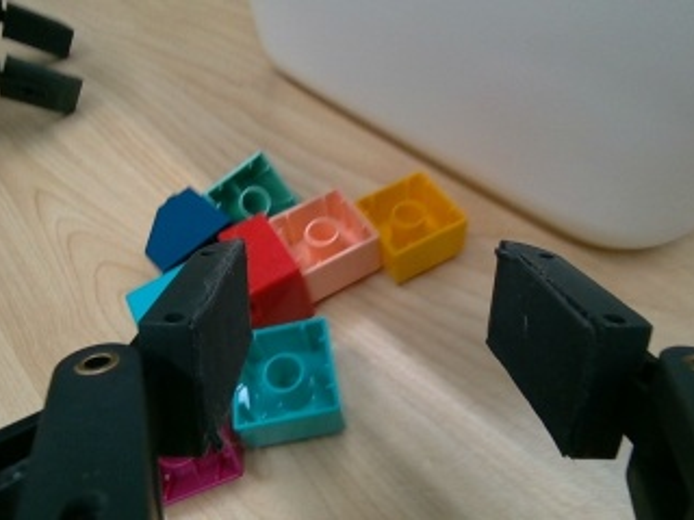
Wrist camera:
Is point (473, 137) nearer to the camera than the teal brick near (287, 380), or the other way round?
The teal brick near (287, 380) is closest.
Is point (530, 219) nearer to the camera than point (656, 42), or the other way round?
Point (656, 42) is closest.
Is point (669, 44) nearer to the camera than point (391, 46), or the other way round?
Point (669, 44) is closest.
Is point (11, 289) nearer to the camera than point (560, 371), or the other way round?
Point (560, 371) is closest.
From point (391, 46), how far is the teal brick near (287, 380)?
My estimate is 13.2cm.
